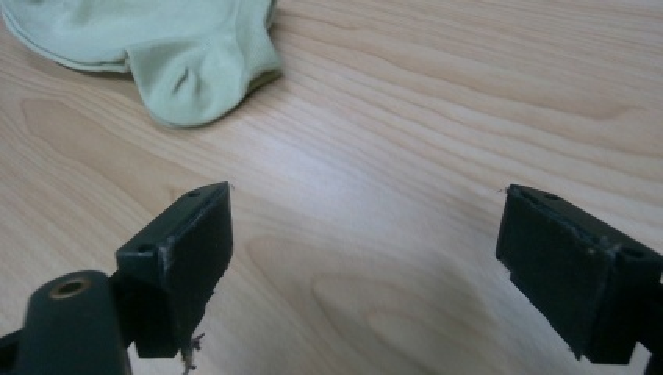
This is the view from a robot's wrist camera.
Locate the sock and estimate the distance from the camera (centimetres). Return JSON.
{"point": [158, 53], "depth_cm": 17.1}
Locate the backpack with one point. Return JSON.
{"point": null}
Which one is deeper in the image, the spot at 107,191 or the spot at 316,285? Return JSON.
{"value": "spot at 107,191"}
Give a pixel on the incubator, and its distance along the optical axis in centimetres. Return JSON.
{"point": null, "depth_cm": null}
